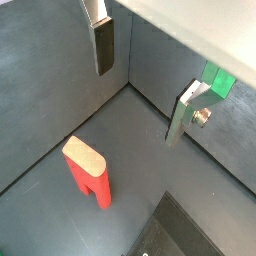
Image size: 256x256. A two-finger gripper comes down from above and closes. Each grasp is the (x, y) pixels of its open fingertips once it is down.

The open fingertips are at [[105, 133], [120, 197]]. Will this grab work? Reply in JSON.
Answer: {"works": false, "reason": "slips"}

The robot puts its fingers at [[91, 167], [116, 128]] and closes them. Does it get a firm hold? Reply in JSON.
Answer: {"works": false, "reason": "finger_hits_object"}

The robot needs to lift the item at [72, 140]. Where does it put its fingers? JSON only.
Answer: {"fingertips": [[85, 138], [92, 206]]}

